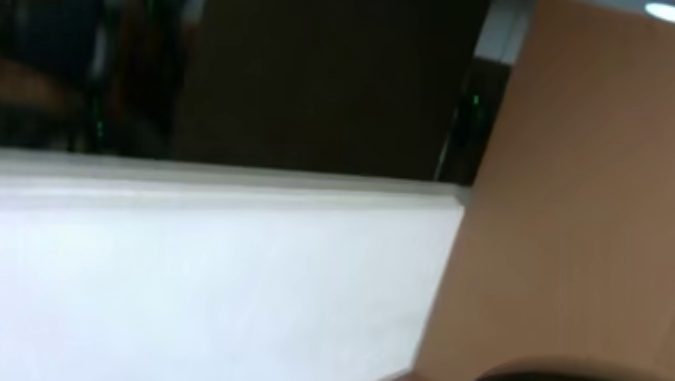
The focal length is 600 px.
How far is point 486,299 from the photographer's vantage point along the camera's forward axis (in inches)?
43.25

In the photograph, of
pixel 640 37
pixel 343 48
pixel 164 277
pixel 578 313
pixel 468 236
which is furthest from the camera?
pixel 468 236

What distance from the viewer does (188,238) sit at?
0.655 meters

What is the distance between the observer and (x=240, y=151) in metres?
0.775

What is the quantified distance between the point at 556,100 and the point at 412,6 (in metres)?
0.299

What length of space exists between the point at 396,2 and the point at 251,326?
1.669 ft

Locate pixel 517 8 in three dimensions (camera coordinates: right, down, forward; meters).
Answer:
(0.351, -0.354, 1.137)

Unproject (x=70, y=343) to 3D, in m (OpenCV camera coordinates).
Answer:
(-0.246, 0.143, 0.591)

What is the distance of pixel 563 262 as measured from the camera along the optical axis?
1.005 meters

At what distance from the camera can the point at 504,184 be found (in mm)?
1069

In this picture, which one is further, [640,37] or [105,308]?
[640,37]

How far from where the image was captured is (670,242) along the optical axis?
0.894 meters

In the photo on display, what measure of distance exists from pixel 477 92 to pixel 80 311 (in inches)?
31.41

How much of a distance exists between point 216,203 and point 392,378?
639 millimetres

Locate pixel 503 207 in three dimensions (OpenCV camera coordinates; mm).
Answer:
(306, 30, 1073)

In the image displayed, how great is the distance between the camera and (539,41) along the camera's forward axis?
1.013 m

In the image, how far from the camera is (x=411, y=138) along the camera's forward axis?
3.374ft

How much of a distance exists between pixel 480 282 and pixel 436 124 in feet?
1.016

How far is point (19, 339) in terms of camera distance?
1.819 feet

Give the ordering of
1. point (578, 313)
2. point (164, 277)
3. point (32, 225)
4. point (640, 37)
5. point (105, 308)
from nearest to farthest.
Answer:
point (32, 225), point (105, 308), point (164, 277), point (640, 37), point (578, 313)

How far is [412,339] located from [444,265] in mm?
157

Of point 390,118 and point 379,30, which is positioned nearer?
point 379,30

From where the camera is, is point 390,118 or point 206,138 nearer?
point 206,138
